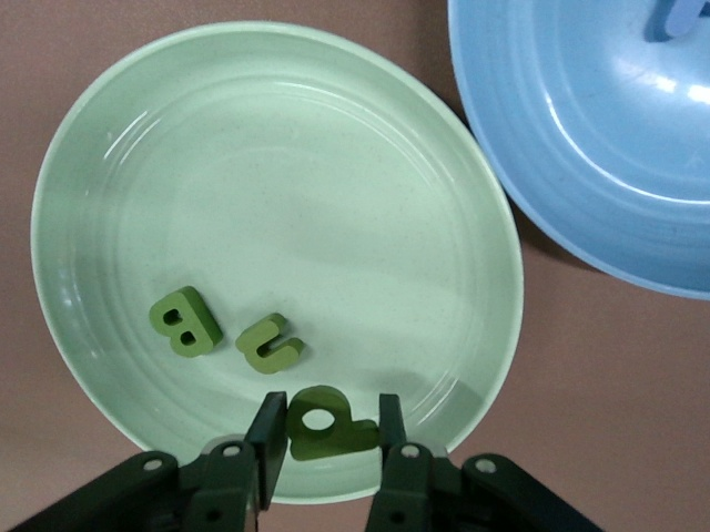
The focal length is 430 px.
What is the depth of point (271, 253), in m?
0.187
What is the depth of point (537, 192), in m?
0.148
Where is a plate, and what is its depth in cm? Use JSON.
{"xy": [311, 166], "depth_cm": 17.3}
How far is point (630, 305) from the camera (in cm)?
17.5
